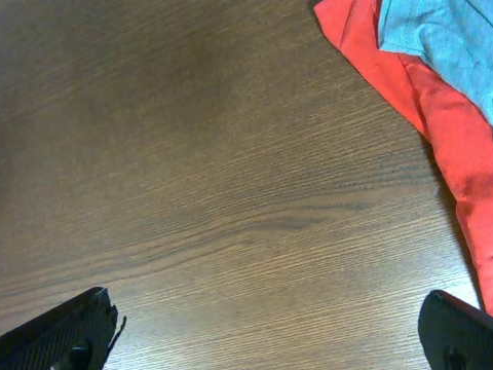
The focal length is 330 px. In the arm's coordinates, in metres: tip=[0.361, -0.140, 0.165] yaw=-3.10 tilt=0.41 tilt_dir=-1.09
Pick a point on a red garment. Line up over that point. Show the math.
Red garment: at (454, 154)
Going straight down, the gripper lands at: (306, 215)
Offset right in the image ≈ 0.101 m
Offset up in the image ≈ 0.047 m
Image right, in the arm's axes = (cos(yaw), sin(yaw)) = (cos(-3.10), sin(-3.10)) = (-0.999, -0.042)
Image up, in the arm's axes = (-sin(yaw), cos(yaw)) = (0.042, -0.999)
Move = offset right × image right + offset up × image up = 0.101 × (-0.999, -0.042) + 0.047 × (0.042, -0.999) = (-0.099, -0.051) m
Target = tip + move = (0.361, -0.140) + (-0.099, -0.051) = (0.262, -0.191) m
Length of the move = √((-0.099)² + (-0.051)²) = 0.111 m
Already lined up (within 0.02 m)? 0.111 ≥ 0.02, so no
